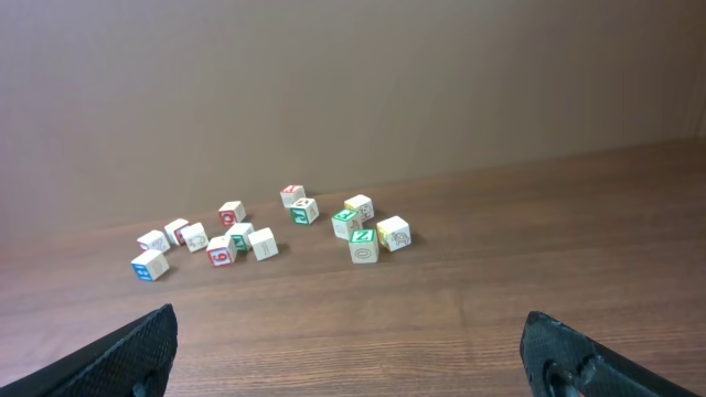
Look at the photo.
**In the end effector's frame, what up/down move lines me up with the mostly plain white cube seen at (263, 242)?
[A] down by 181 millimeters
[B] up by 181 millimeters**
[A] down by 181 millimeters

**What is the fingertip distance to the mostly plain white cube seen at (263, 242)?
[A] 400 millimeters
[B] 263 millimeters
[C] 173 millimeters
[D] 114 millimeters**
[A] 400 millimeters

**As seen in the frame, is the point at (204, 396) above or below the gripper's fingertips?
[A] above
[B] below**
[B] below

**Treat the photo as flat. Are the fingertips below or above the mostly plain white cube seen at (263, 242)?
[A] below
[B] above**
[A] below

